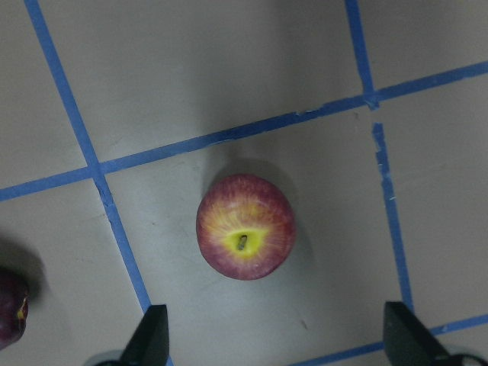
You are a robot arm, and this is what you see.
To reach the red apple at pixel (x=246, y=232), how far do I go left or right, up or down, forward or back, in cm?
Left: 1.3 centimeters, then up: 1.4 centimeters, then forward: 9.1 centimeters.
